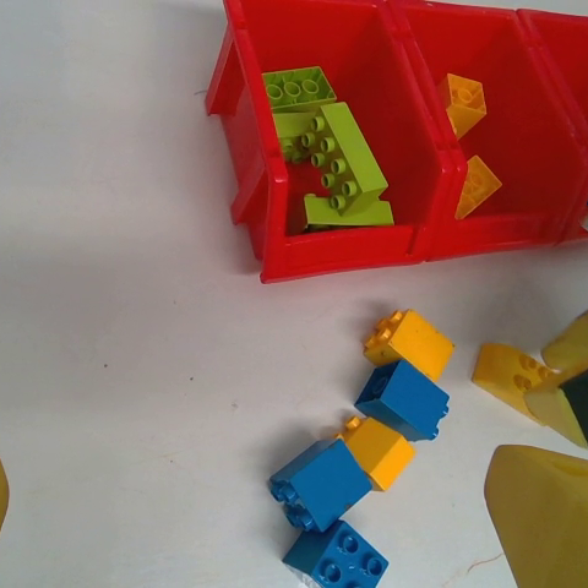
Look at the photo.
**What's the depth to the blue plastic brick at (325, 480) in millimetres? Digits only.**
253

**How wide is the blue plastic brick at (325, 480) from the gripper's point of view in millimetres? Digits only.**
49

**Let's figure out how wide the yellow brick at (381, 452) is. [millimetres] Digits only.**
28

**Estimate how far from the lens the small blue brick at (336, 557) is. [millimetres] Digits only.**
234

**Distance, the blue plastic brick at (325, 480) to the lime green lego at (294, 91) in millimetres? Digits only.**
260

